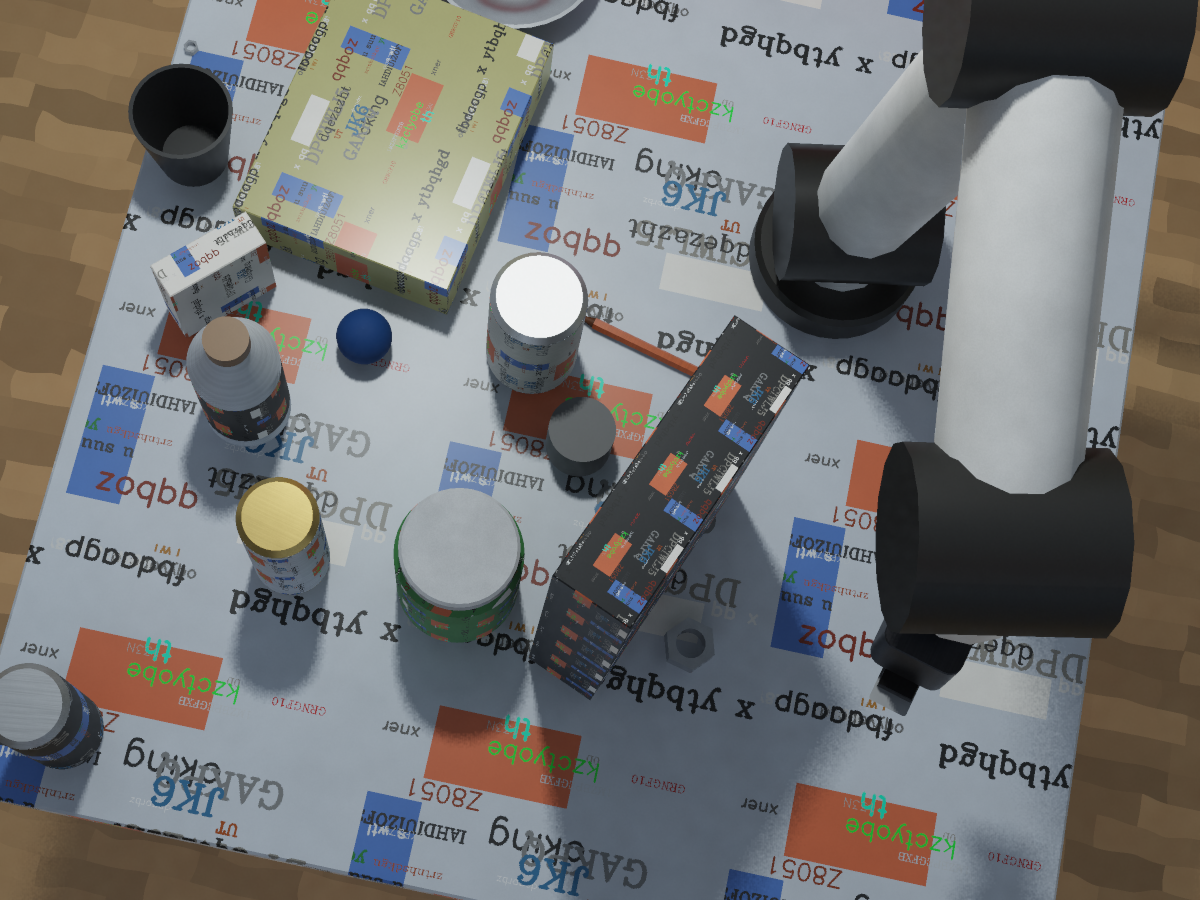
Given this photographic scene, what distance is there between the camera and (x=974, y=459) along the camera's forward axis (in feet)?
3.058

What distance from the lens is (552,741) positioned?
1.351 meters

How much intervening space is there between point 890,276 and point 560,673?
0.357m

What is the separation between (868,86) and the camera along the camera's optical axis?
149.8 centimetres

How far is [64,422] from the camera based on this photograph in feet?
7.316

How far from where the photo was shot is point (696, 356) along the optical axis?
1.431m

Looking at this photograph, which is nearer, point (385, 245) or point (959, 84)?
point (959, 84)

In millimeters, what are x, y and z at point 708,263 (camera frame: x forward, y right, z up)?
(1451, 81, 139)

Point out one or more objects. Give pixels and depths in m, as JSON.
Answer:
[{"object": "jar", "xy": [458, 564], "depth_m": 1.250}, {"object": "cylinder", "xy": [580, 436], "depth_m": 1.365}]

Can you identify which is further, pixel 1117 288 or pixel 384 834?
pixel 1117 288

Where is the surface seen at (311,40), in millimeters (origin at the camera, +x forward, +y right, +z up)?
(1413, -209, 296)

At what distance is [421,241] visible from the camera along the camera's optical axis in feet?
4.528

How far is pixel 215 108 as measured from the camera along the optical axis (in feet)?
4.624

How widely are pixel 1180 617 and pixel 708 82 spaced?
1.095 meters

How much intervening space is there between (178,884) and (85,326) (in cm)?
64.6

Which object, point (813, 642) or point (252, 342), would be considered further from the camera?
point (813, 642)

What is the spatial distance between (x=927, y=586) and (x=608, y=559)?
218 mm

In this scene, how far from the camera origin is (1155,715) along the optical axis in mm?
2243
